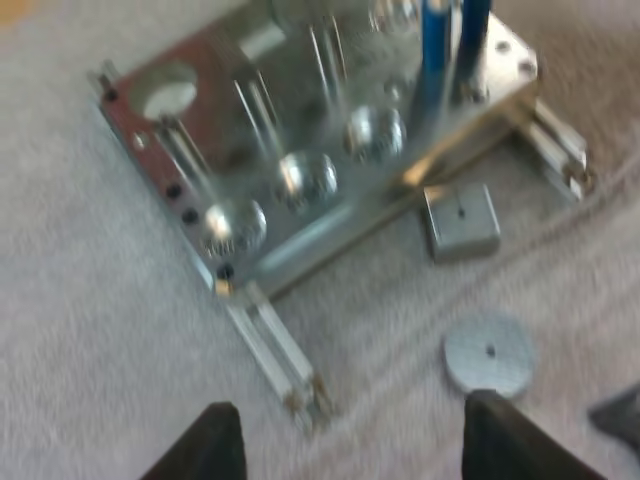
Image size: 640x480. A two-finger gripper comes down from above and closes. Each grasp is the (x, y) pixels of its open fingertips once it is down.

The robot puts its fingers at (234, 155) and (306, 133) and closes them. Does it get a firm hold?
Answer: No

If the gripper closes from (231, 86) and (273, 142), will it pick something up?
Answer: Yes

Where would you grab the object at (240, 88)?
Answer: [[224, 117], [294, 94]]

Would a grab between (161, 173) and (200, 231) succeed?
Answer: No

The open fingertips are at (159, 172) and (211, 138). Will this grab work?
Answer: Yes

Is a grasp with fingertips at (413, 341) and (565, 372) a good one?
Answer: Yes

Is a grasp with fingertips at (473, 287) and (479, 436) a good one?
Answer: Yes

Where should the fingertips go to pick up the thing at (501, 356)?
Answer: [[428, 339], [549, 380]]

